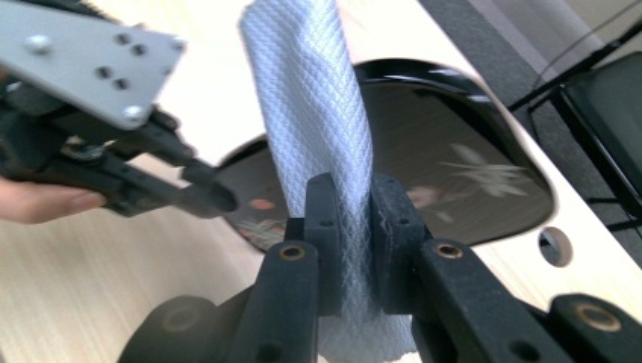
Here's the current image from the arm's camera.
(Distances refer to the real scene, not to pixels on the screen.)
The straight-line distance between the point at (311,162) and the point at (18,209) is 15.5 cm.
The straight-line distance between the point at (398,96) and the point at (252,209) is 14.0 cm.
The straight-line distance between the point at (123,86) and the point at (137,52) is 1.9 cm.
